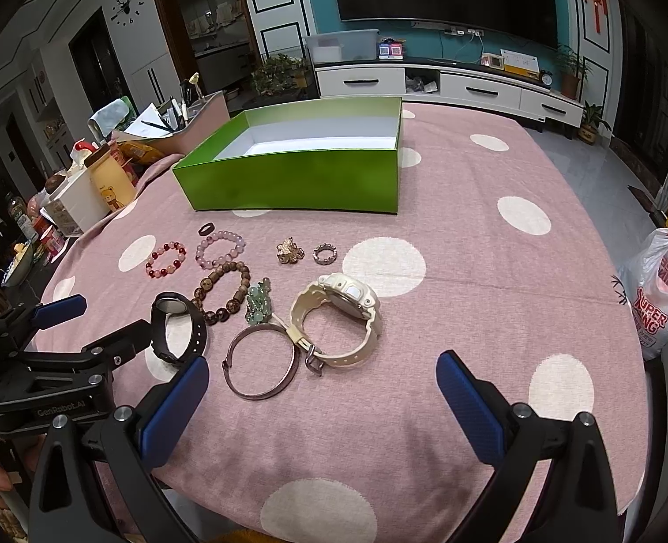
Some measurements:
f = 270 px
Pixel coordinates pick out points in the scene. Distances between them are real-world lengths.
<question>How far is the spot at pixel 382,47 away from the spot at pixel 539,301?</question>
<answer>194.5cm</answer>
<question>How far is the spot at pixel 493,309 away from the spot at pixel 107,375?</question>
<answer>25.5cm</answer>
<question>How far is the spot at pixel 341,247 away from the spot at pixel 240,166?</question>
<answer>14.2cm</answer>
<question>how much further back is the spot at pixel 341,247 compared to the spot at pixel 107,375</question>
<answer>17.4cm</answer>
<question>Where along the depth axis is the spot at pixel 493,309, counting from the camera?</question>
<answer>19.1cm</answer>
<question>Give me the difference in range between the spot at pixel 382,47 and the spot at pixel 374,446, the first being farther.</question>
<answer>121.3cm</answer>
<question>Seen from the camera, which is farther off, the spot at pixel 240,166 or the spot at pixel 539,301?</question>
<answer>the spot at pixel 240,166</answer>
